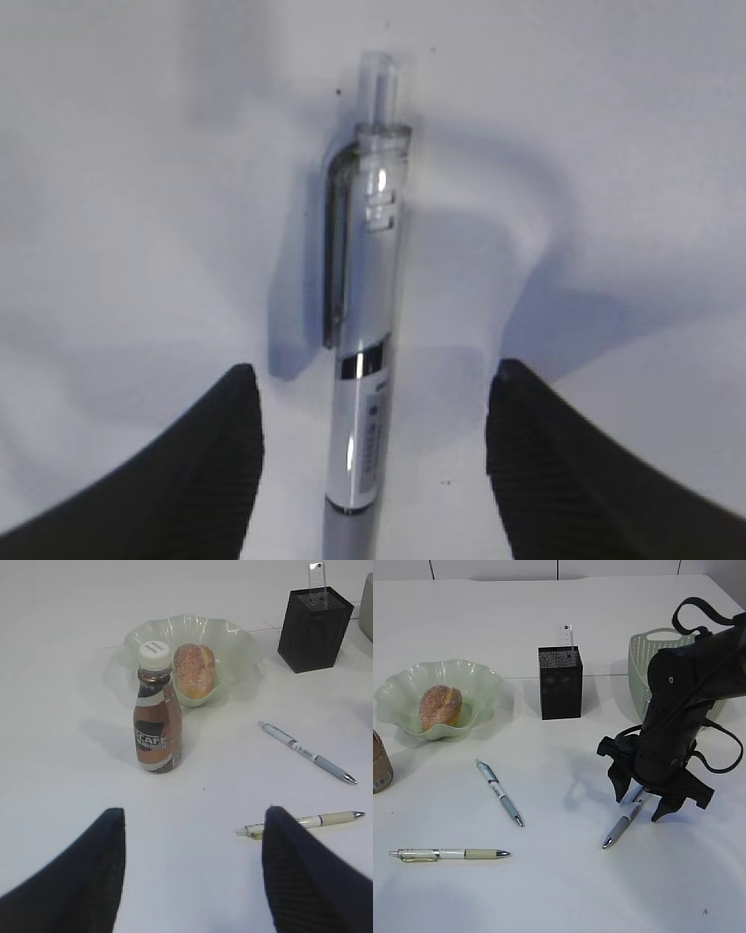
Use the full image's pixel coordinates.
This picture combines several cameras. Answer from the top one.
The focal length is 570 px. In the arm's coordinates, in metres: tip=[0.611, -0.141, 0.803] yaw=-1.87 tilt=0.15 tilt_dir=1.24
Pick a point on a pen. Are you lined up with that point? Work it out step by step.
Pen: pixel (367, 351)
Going straight down, the gripper lands at: (369, 377)
Offset right in the image ≈ 0.001 m
Offset up in the image ≈ 0.009 m
Image right, in the arm's axes = (cos(yaw), sin(yaw)) = (cos(-1.87), sin(-1.87)) = (-0.295, -0.956)
Image up, in the arm's axes = (-sin(yaw), cos(yaw)) = (0.956, -0.295)
Move = offset right × image right + offset up × image up = 0.001 × (-0.295, -0.956) + 0.009 × (0.956, -0.295) = (0.008, -0.004) m
New position = tip + move = (0.611, -0.141) + (0.008, -0.004) = (0.619, -0.145) m
Length of the move = √(0.008² + (-0.004)²) = 0.009 m
Lined up (within 0.02 m)? 0.009 < 0.02, so yes
